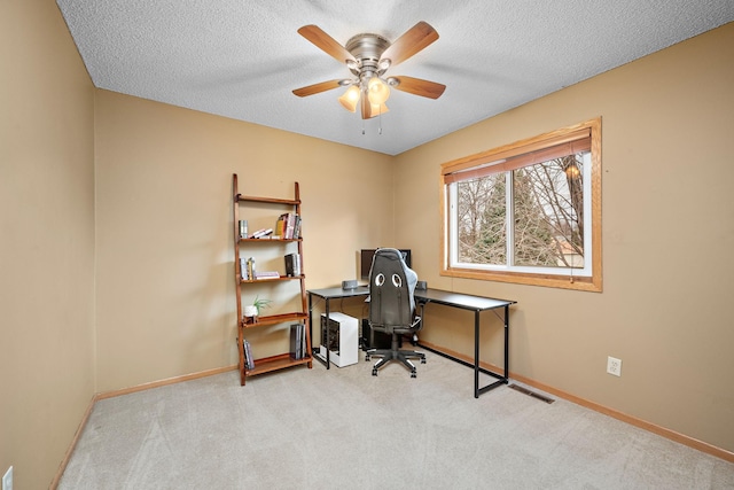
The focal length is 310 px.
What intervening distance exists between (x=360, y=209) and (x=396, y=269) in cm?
131

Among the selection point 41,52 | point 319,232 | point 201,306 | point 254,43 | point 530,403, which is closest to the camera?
point 41,52

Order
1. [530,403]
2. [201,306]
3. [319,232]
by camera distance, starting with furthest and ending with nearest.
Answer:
[319,232]
[201,306]
[530,403]

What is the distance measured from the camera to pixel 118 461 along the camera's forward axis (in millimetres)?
1732

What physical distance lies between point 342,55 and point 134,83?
5.82 feet

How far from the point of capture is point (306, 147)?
3.49 meters

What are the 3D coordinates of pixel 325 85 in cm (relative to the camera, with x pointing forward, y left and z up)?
(196, 27, 101)

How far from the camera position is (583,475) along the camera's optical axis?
1.63m

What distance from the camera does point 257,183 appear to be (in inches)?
125

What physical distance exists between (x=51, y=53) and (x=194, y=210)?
1.44 m

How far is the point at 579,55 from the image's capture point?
2051 mm

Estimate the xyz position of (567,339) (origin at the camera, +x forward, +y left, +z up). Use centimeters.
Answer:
(247, -160, -75)

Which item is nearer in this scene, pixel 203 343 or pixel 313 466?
pixel 313 466

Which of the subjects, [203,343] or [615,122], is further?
[203,343]

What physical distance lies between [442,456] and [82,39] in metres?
3.27

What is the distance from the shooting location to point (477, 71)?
2244 mm

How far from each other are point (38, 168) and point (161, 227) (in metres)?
1.32

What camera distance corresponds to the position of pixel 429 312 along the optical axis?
3.74 meters

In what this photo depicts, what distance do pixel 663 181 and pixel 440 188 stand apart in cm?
190

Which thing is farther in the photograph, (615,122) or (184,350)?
(184,350)

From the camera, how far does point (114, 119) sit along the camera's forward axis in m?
2.51

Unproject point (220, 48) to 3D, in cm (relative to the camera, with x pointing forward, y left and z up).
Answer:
(198, 93, 125)

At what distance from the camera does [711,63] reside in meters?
1.81
